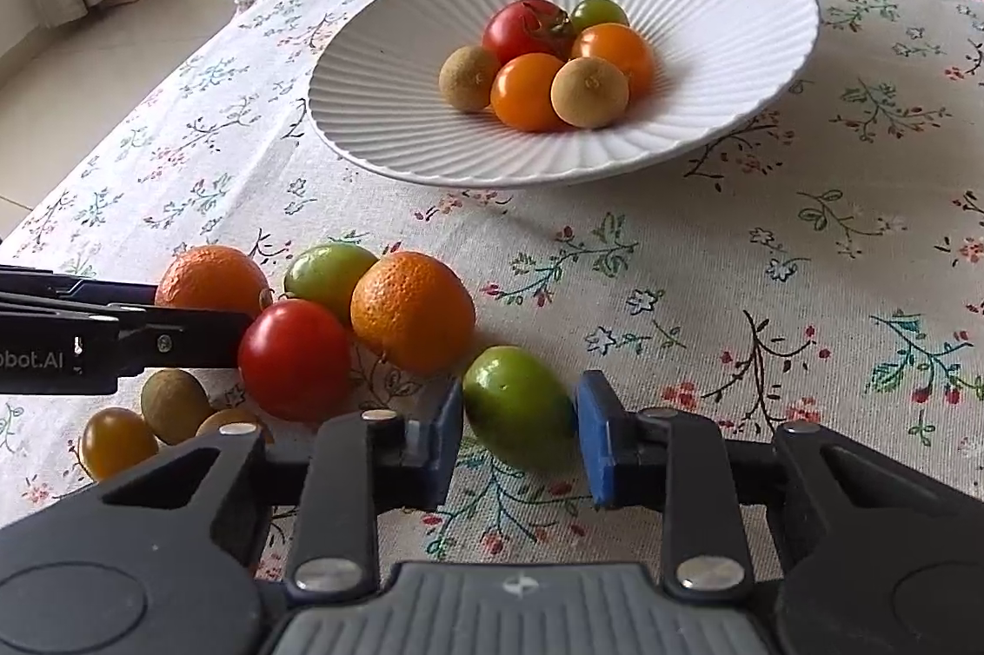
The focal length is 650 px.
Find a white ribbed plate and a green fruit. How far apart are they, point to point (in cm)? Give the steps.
White ribbed plate: at (728, 16), depth ≈ 24.6 cm
Green fruit: at (521, 412), depth ≈ 13.1 cm
Gap in the image plane ≈ 15.4 cm
Depth gap = 24.6 - 13.1 = 11.5 cm
Total distance = √(gap in the image plane² + depth gap²) = √(15.4² + 11.5²) = 19.2 cm
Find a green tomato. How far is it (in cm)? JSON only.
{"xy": [588, 12], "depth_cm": 26.2}
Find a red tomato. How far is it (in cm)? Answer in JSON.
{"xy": [294, 353], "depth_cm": 17.2}
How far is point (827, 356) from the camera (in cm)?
16.6
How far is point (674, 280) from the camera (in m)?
0.194
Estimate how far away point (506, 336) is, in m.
0.194
